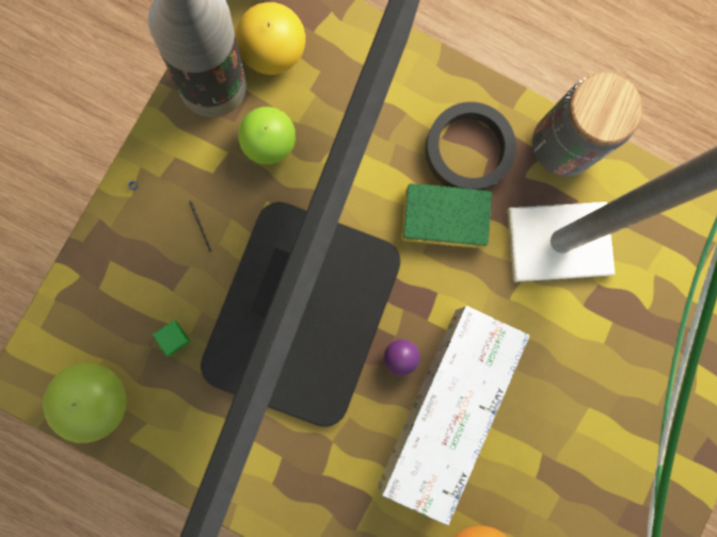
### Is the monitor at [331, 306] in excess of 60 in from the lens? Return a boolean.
False

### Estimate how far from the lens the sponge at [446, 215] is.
36.7 in

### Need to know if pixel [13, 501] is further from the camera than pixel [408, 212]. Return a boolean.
True

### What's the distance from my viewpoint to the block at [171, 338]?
35.4 in

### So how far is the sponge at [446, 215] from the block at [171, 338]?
13.0 in

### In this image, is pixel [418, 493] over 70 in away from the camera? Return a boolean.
False

